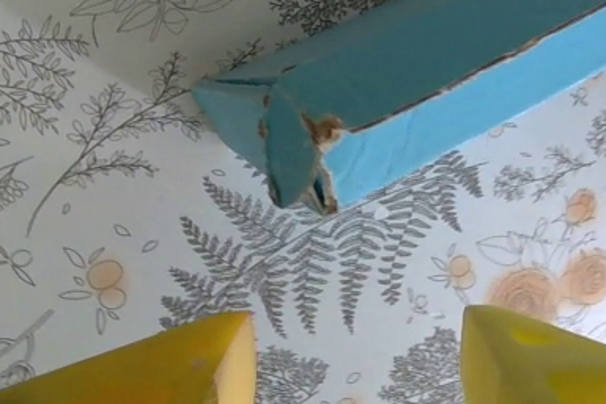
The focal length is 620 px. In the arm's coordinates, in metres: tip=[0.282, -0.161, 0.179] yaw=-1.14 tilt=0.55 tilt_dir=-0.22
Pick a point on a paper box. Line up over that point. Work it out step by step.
Paper box: at (345, 110)
Spot straight below the gripper: (217, 194)
Gap right in the picture ≈ 0.006 m
Gap up in the picture ≈ 0.035 m
Picture right, in the arm's axes = (cos(yaw), sin(yaw)) = (cos(-1.14), sin(-1.14)) = (0.418, -0.909)
Picture up, in the arm's axes = (-sin(yaw), cos(yaw)) = (0.909, 0.418)
Move = gap right × picture right + gap up × picture up = 0.006 × (0.418, -0.909) + 0.035 × (0.909, 0.418) = (0.034, 0.009) m
Target = tip + move = (0.282, -0.161) + (0.034, 0.009) = (0.316, -0.152) m
Length of the move = √(0.034² + 0.009²) = 0.035 m
Already lined up (within 0.02 m)? 0.035 ≥ 0.02, so no
